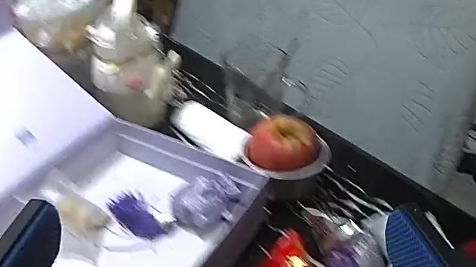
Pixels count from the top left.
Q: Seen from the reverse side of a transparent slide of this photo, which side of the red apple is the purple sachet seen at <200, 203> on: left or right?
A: right
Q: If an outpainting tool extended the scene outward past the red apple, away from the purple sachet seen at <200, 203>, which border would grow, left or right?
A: right
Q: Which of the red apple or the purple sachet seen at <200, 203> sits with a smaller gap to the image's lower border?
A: the purple sachet
